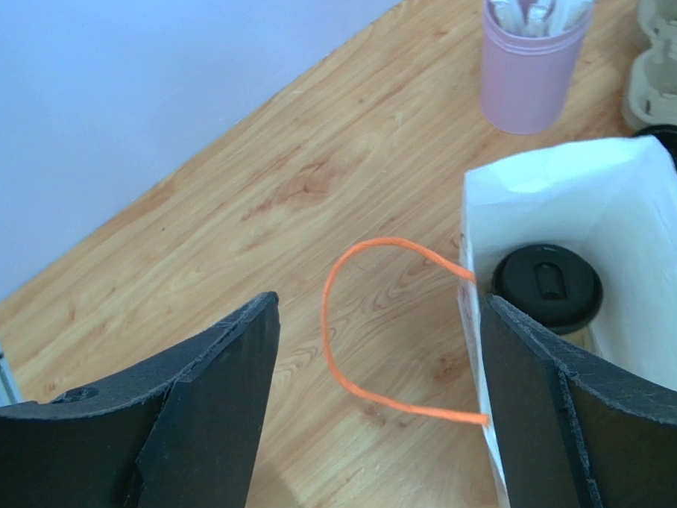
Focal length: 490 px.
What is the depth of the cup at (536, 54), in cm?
49.5
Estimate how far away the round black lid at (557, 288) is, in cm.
38.3
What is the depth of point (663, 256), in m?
0.292
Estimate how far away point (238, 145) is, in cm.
65.4
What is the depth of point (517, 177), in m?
0.299
